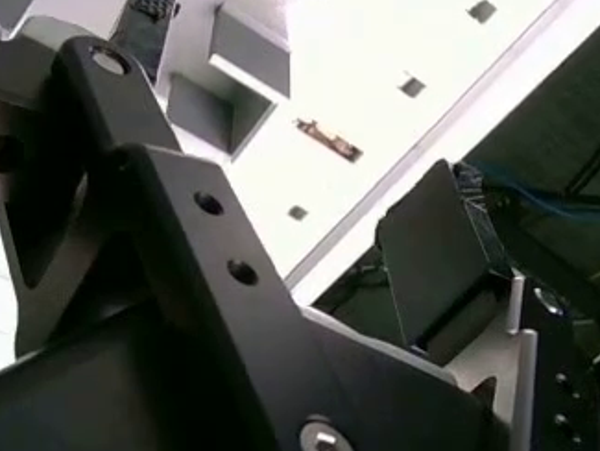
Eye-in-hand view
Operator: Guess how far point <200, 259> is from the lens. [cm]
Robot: Maybe 8.1 centimeters.
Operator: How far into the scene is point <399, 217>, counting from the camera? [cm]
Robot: 16.1 centimeters.
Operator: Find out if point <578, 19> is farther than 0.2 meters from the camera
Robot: yes
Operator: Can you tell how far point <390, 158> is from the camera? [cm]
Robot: About 33.4 centimeters.
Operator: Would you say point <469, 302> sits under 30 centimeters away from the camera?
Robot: yes
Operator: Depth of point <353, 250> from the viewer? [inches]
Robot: Somewhere near 14.3 inches.
